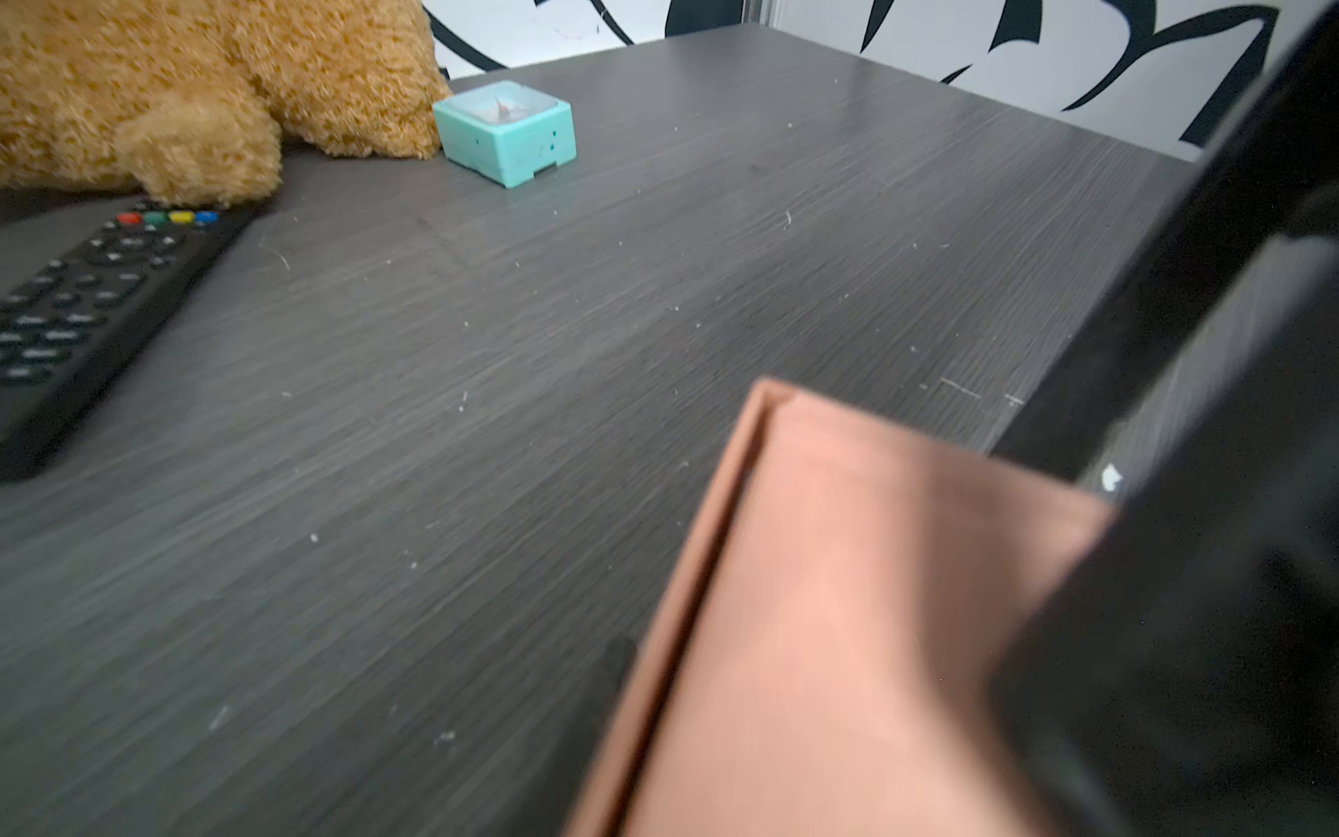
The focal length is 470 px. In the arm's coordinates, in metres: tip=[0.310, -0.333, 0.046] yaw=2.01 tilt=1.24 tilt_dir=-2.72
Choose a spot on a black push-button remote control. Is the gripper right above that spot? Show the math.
Black push-button remote control: pixel (146, 266)
Going straight down, the gripper lands at: (676, 713)
Offset right in the image: about -0.214 m
Offset up in the image: about 0.138 m
Image right, in the arm's axes = (cos(yaw), sin(yaw)) = (cos(2.01), sin(2.01)) = (-0.425, 0.905)
Image up, in the arm's axes = (-sin(yaw), cos(yaw)) = (-0.905, -0.425)
Move = offset right * image right + offset up * image up = -0.214 * (-0.425, 0.905) + 0.138 * (-0.905, -0.425) = (-0.034, -0.252) m
New position = tip + move = (0.310, -0.333) + (-0.034, -0.252) = (0.276, -0.585) m
Distance to move = sqrt((-0.034)^2 + (-0.252)^2) = 0.254 m
Lined up (within 0.02 m)? 0.254 >= 0.02, so no
